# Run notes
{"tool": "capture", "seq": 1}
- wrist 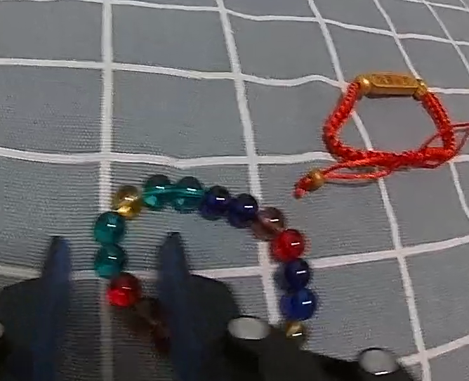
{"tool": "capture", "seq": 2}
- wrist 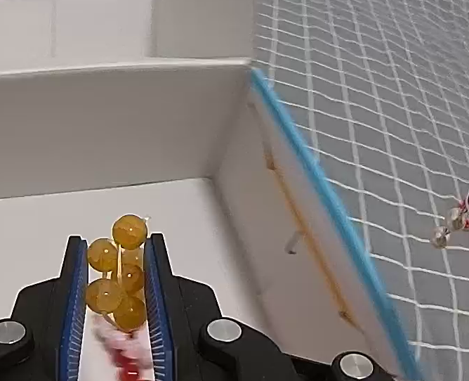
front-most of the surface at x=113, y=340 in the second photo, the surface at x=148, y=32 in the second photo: the surface at x=113, y=340 in the second photo
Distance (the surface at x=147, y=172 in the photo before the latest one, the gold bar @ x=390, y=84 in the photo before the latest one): 11cm
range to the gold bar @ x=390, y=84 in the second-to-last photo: 17cm
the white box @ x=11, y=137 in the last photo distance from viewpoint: 25cm
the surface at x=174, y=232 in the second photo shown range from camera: 32cm
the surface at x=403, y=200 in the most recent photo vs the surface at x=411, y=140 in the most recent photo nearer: the surface at x=403, y=200 in the most recent photo
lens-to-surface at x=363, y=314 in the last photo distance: 21cm
